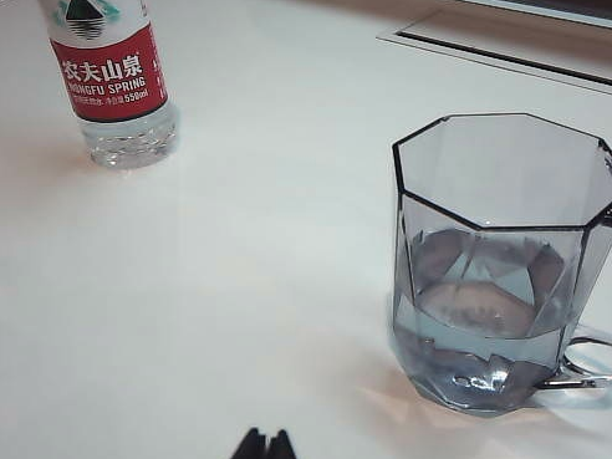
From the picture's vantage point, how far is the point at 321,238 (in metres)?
0.34

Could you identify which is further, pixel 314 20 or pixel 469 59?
pixel 314 20

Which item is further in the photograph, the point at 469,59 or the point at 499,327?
the point at 469,59

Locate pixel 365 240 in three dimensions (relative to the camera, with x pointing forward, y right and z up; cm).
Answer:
(33.3, 3.5, -0.7)

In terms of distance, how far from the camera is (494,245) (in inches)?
7.02

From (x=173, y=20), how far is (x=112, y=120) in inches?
12.89

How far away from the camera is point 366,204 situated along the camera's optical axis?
14.23 inches

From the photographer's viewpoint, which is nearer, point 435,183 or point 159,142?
point 435,183

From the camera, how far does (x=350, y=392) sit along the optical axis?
250 mm

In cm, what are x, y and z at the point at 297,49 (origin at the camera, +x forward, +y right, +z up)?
(57.9, -0.8, 18.4)

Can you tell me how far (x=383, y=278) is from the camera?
307mm

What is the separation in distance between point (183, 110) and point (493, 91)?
0.867 ft

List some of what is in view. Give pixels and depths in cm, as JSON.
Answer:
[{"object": "mug", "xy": [503, 261], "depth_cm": 18.2}, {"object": "bottle", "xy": [105, 50], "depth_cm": 35.7}]

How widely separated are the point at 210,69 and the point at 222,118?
106 millimetres

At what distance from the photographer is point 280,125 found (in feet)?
1.49

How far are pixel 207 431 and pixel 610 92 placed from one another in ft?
1.39

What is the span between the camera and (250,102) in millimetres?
487

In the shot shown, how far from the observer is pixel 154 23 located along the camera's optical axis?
66.3cm
